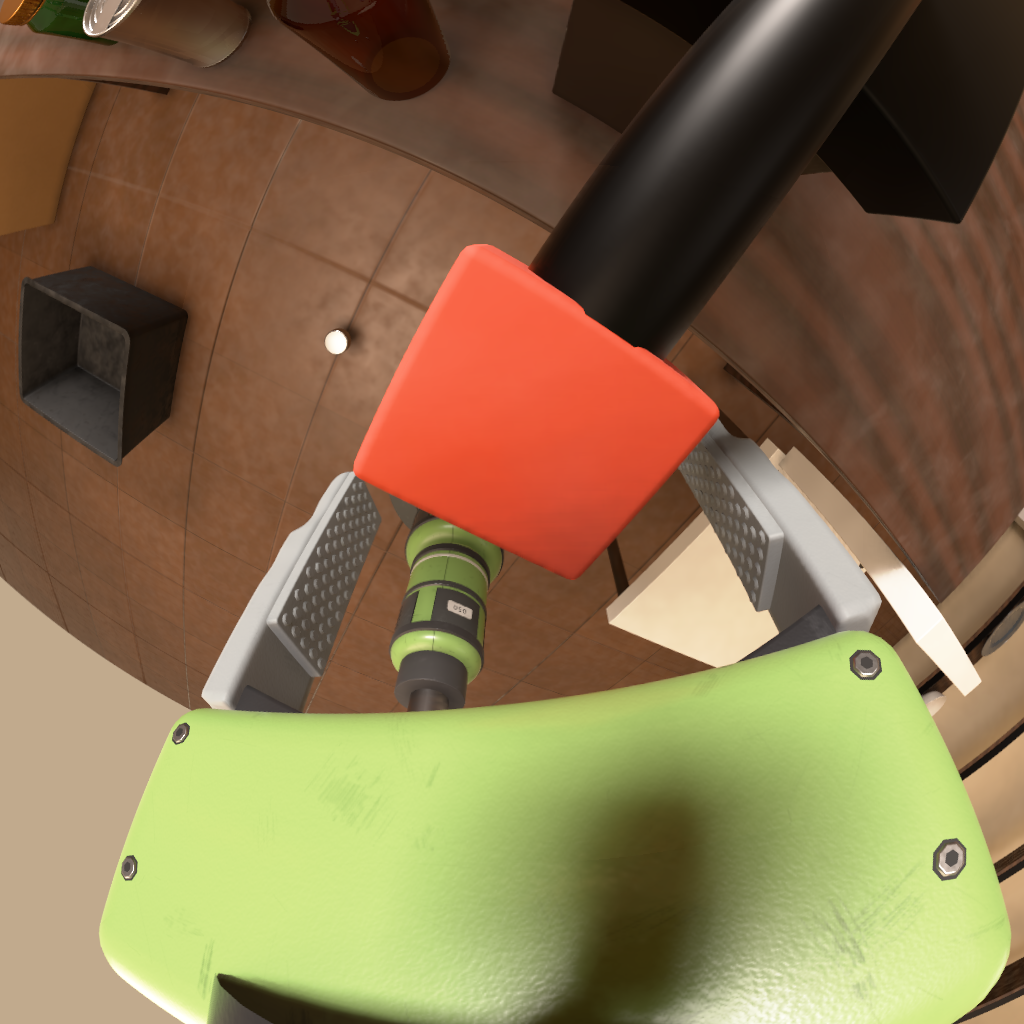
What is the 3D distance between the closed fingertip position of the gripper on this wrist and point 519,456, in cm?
8.1

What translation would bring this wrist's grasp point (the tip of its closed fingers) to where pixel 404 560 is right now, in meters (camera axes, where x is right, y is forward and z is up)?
(-0.332, 1.199, -0.165)

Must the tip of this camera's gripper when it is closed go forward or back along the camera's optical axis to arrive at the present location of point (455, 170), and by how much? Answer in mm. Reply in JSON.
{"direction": "forward", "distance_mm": 46}

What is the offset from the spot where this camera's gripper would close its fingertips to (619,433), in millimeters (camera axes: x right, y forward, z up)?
(15, -83, -5)

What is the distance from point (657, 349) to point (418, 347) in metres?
0.03

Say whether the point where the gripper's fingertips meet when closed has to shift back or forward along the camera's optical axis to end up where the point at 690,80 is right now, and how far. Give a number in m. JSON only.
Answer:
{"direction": "back", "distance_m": 0.109}

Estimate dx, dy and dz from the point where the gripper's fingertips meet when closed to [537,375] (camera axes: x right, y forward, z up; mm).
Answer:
(2, -87, 2)

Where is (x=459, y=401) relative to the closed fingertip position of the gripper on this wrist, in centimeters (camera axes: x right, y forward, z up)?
(-0.8, -8.5, -0.1)

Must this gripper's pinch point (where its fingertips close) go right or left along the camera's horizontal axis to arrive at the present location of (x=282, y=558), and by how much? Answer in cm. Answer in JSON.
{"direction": "left", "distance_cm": 6.4}

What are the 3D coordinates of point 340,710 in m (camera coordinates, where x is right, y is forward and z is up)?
(-0.827, 1.905, -0.957)

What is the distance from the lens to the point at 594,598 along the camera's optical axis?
1.42 m

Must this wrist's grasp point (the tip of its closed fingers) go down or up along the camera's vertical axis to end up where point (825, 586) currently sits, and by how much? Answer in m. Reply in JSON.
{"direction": "down", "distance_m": 0.028}

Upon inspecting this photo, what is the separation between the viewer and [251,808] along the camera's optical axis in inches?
1.56

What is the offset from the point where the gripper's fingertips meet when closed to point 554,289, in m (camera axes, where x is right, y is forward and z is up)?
(0.005, -0.093, 0.013)

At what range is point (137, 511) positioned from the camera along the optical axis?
49.72 inches

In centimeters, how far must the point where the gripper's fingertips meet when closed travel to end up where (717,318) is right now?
18.3

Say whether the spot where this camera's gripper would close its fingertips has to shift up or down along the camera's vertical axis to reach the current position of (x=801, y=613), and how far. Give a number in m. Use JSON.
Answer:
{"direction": "down", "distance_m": 0.035}

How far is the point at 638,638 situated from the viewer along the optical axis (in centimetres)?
154.1

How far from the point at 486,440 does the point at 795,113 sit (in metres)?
0.07

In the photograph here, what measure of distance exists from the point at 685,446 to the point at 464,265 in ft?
0.13
